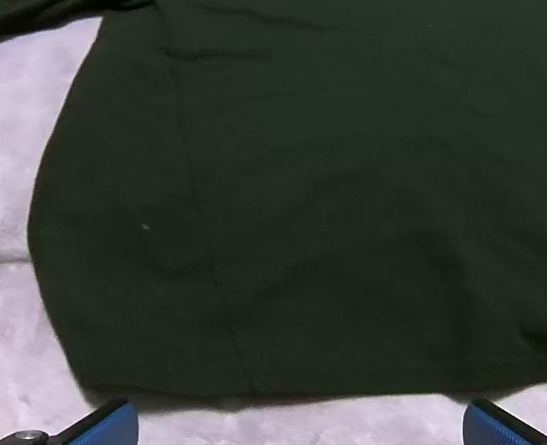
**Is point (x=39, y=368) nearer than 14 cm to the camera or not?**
no

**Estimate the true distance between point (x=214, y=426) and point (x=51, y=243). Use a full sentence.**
The distance separating point (x=214, y=426) and point (x=51, y=243) is roughly 130 mm.

